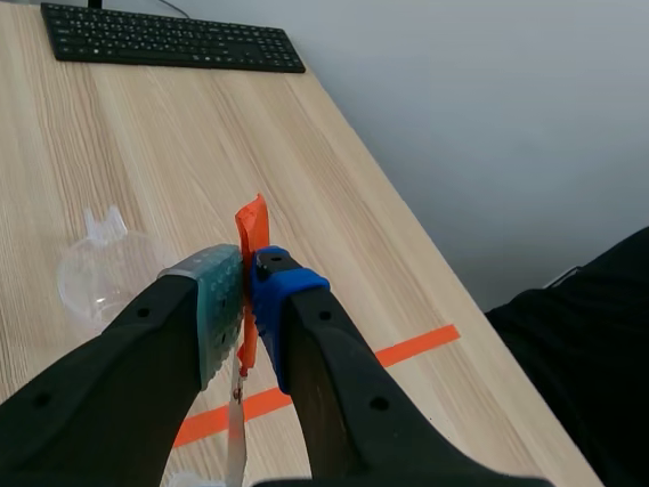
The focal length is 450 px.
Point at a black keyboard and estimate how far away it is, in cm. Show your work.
Position in the image: (171, 37)
Edges: (48, 31), (297, 53)
Size in the image = sqrt((297 - 48)^2 + (53 - 31)^2) = 250 px
Real size: about 40.5 cm
Distance from the camera = focal length * real size / size in the image = 450 * 40.5 / 250 = 72.9 cm
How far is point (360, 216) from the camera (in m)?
0.633
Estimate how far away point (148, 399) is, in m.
0.083
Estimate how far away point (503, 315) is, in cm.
85.6
